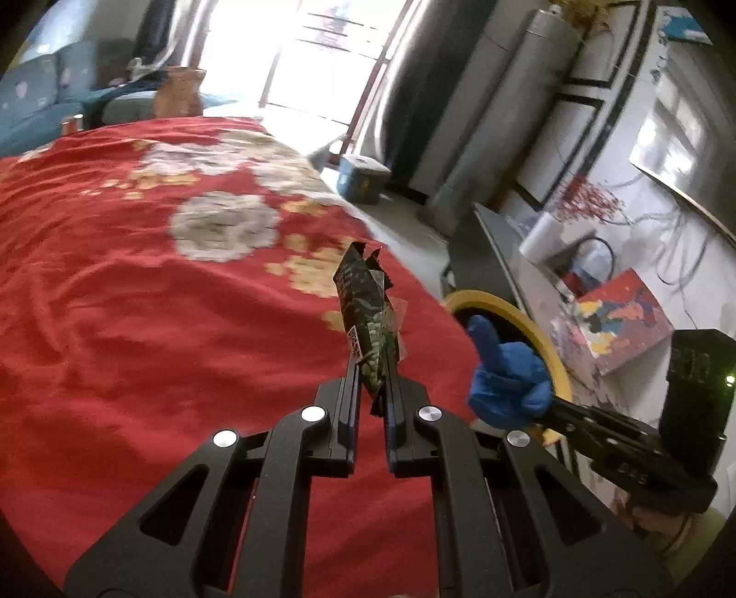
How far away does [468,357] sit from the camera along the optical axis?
233 mm

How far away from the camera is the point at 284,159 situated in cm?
40.1

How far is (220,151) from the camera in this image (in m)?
0.36

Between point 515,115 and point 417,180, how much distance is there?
35.17 inches

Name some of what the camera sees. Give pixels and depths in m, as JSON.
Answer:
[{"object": "yellow trash bin", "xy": [560, 364], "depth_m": 0.399}, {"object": "dark green snack wrapper", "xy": [369, 316], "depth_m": 0.108}, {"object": "glove", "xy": [504, 372], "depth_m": 0.157}, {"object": "red floral cloth", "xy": [138, 322], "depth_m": 0.142}]

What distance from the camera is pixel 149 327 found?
0.14 meters

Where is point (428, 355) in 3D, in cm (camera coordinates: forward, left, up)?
(21.8, -4.8, -4.9)

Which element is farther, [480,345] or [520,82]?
[520,82]

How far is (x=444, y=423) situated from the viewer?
0.07 metres

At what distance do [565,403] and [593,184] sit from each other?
105.0 cm

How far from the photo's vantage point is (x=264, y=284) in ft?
0.69

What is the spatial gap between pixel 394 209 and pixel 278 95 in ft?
4.62

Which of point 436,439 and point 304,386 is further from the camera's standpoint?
point 304,386

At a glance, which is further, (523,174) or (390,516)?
(523,174)

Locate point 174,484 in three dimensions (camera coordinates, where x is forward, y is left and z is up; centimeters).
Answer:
(4.3, 4.5, -4.5)

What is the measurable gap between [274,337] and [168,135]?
456 mm

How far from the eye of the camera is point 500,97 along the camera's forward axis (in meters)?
1.25

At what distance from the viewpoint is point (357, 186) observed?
1.65 meters
